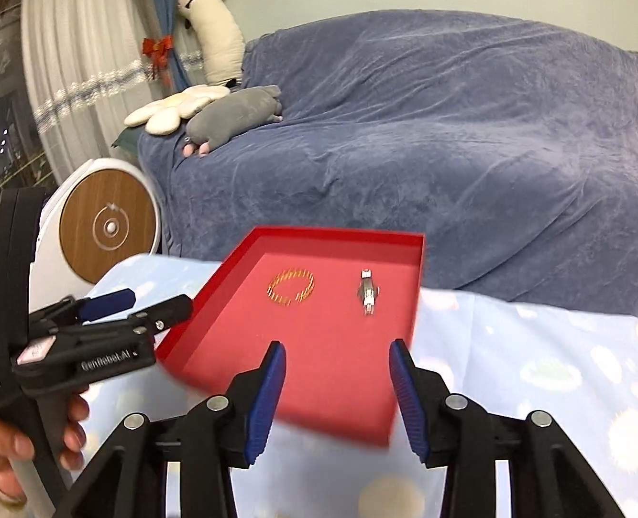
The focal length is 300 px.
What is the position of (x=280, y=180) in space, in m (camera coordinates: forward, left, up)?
(0.851, 0.116, 0.232)

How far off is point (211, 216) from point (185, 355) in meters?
0.815

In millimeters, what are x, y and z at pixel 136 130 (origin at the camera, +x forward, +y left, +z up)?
(1027, 814, 572)

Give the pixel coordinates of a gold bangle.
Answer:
(291, 286)

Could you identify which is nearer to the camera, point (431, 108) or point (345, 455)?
point (345, 455)

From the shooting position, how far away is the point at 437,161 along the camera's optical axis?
0.658m

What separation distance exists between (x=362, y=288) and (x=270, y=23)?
5.515 ft

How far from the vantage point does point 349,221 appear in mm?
811

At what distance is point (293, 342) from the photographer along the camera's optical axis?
308mm

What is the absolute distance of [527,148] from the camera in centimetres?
60.3

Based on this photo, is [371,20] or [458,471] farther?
[371,20]

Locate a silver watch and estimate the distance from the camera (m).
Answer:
(368,294), 0.327 m

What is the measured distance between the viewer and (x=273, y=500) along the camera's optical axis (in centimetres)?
17.7

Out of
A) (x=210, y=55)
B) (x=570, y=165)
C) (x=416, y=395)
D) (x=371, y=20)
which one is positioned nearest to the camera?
(x=416, y=395)

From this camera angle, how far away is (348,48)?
1051 millimetres

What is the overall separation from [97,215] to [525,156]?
1368mm

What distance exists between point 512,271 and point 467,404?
72.6 cm

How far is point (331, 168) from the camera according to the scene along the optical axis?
778mm

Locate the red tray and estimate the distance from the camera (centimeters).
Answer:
(221, 318), 35.4 centimeters

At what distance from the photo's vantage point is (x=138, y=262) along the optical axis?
20.54 inches
